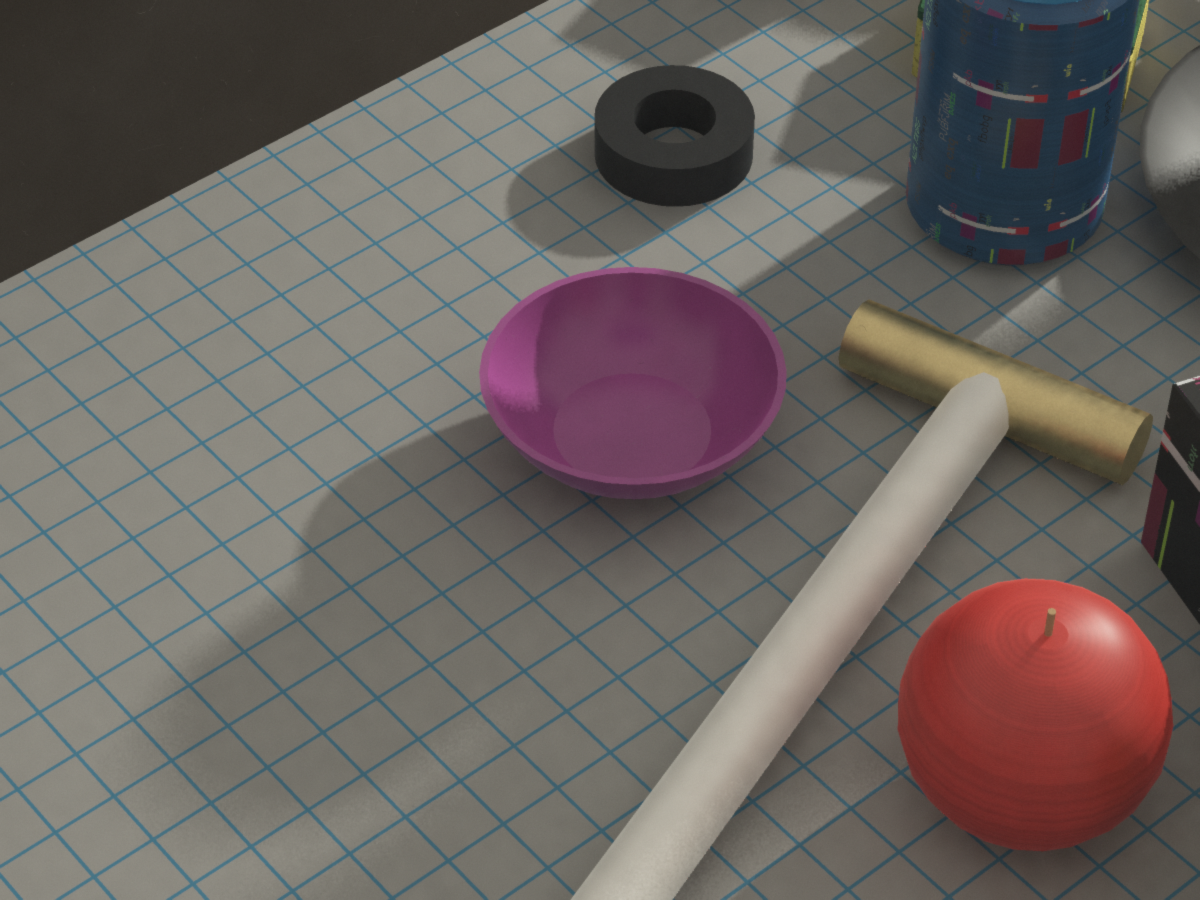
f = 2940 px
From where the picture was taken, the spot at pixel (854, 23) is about 120.3 centimeters away.
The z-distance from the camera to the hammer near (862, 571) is 96.5 centimeters.
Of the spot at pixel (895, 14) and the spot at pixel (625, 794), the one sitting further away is the spot at pixel (895, 14).
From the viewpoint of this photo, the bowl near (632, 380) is 105.5 centimeters away.
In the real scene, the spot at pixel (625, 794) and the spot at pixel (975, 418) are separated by 18.9 centimeters, point to point.
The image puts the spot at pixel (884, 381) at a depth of 104.7 centimeters.
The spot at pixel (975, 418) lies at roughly 101.4 centimeters from the camera.
